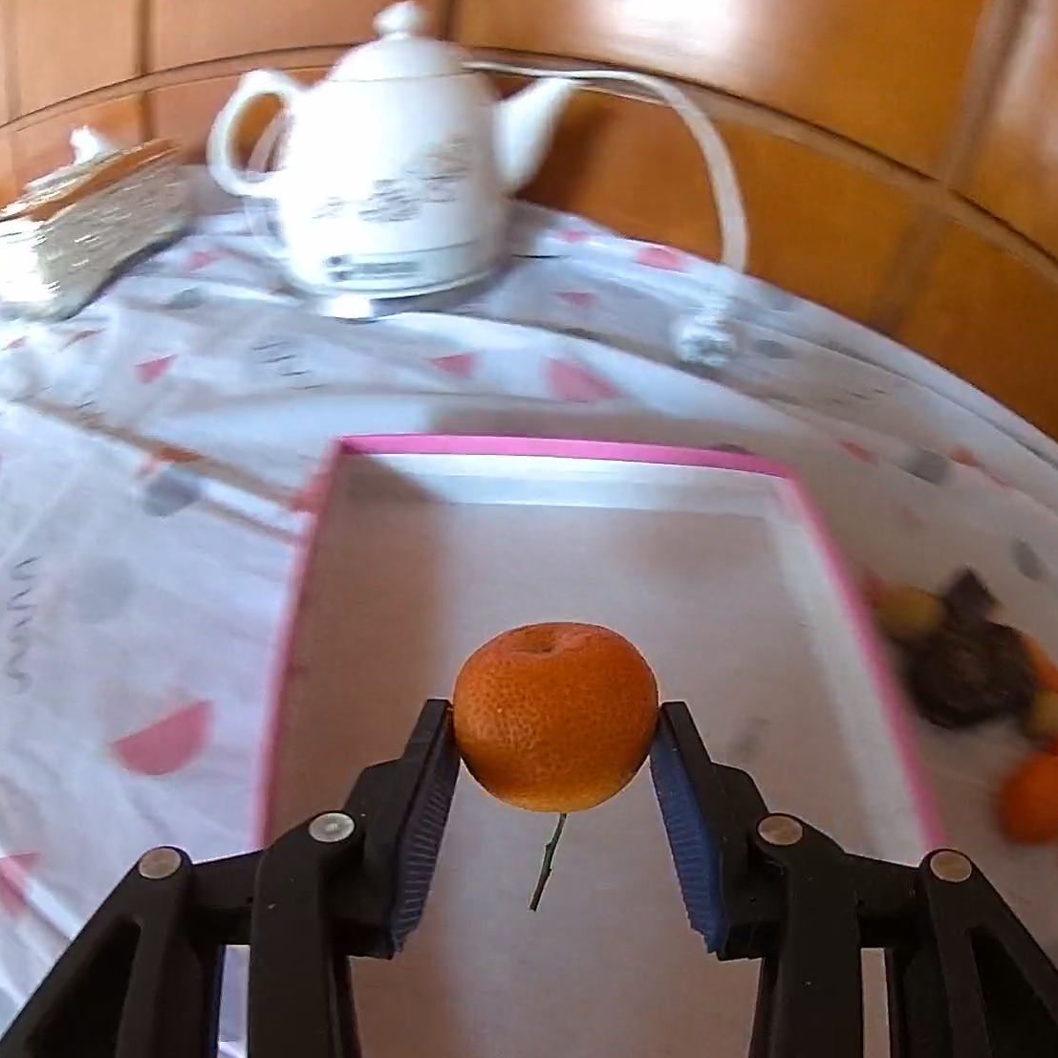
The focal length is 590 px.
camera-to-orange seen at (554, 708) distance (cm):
10.0
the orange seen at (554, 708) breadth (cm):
3.8
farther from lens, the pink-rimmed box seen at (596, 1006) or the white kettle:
white kettle
